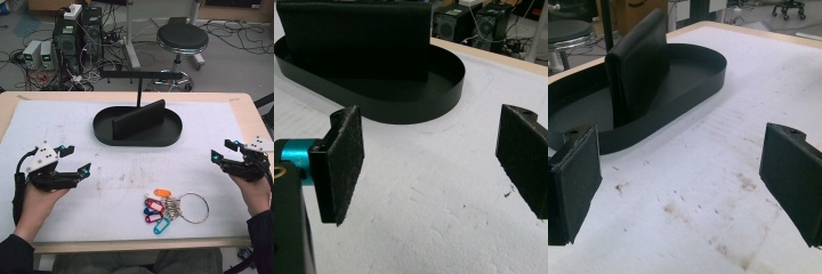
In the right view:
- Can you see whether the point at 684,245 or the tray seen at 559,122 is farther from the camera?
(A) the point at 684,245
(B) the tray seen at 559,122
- B
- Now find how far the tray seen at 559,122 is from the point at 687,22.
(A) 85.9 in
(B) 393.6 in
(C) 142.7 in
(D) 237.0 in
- A
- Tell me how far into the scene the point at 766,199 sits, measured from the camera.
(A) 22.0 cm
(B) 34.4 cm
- A
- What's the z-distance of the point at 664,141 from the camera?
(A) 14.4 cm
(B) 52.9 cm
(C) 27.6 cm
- C
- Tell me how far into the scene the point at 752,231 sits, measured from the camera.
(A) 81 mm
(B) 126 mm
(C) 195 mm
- C
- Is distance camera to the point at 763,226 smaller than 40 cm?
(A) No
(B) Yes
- B
